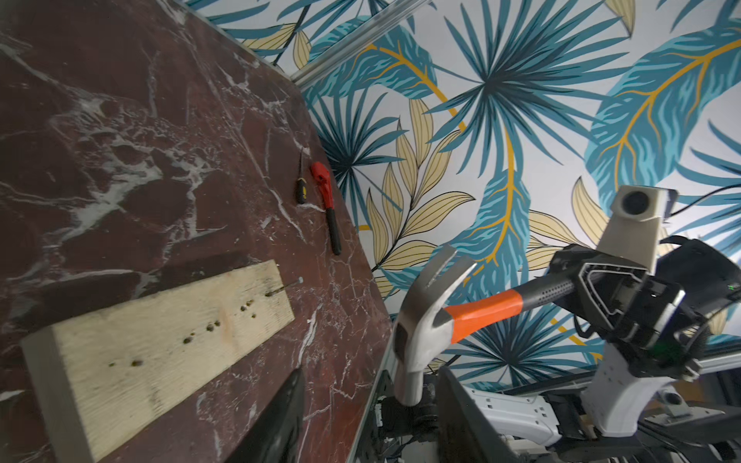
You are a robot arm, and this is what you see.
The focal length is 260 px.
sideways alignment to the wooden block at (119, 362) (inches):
left: 6.5
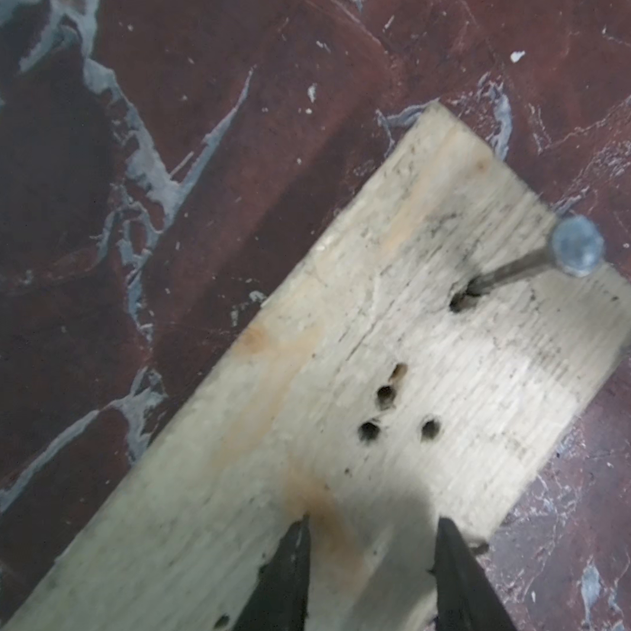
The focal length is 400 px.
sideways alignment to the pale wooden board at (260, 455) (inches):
left: 1.1
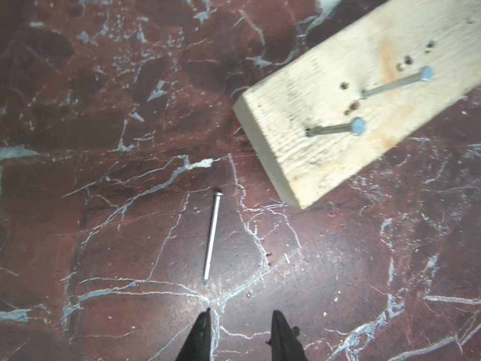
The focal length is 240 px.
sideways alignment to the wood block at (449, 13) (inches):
right: 5.7
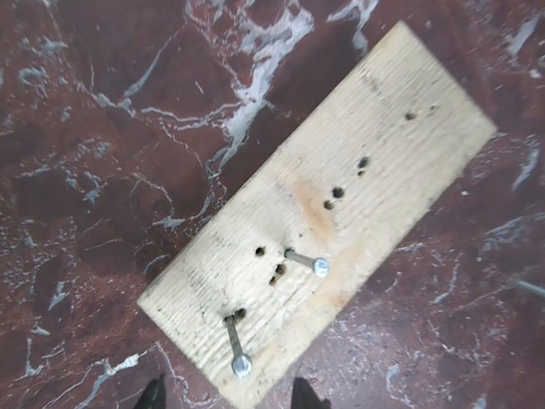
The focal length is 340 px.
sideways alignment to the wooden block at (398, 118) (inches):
right: 3.7
